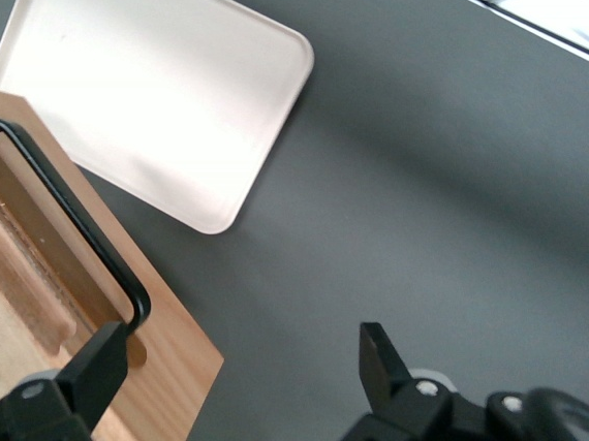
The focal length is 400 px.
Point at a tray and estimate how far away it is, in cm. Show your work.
Position in the image: (165, 85)
Endpoints: (13, 11), (272, 144)
Size in pixels = sqrt((272 - 13)**2 + (144 - 11)**2) = 291 px
Actual size ~ 38.3 cm
Distance = focal length * actual size / size in pixels = 400 * 38.3 / 291 = 52.6 cm
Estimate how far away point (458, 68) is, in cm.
45.8
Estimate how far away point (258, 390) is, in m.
0.523
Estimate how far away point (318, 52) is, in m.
0.475
